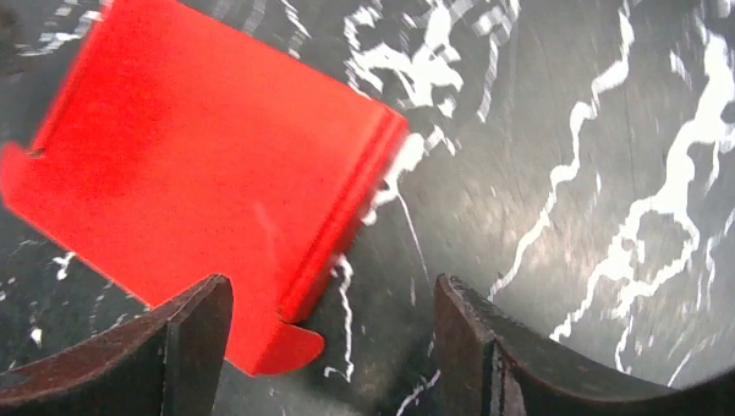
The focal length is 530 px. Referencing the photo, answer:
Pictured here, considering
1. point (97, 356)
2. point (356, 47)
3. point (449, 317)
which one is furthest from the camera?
point (356, 47)

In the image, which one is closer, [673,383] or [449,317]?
[449,317]

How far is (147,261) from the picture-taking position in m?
0.192

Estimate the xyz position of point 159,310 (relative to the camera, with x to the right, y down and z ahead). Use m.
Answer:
(-0.043, 0.021, 0.108)

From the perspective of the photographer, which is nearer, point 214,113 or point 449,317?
point 449,317

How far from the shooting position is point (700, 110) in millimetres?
187

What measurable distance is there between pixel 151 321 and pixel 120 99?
0.127m

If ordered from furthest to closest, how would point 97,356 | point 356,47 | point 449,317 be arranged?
point 356,47 → point 449,317 → point 97,356

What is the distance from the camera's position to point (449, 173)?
20.1 cm

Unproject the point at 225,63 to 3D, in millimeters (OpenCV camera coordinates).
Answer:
(-52, -53, 194)

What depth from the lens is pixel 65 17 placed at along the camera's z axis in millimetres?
242

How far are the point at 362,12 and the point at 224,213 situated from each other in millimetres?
98

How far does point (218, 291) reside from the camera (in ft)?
0.434

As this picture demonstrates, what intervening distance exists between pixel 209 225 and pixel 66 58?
0.400ft

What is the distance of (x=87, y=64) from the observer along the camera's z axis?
205mm

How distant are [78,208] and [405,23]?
146 millimetres

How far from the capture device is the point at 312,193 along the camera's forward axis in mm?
182

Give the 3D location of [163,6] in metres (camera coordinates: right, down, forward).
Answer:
(-0.078, -0.077, 0.202)

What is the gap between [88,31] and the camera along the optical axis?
0.784ft

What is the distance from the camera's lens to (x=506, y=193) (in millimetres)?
196

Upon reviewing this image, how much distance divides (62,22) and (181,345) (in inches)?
8.11

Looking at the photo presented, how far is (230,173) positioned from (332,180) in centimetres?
3.8

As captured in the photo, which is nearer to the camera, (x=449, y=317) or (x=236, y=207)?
(x=449, y=317)
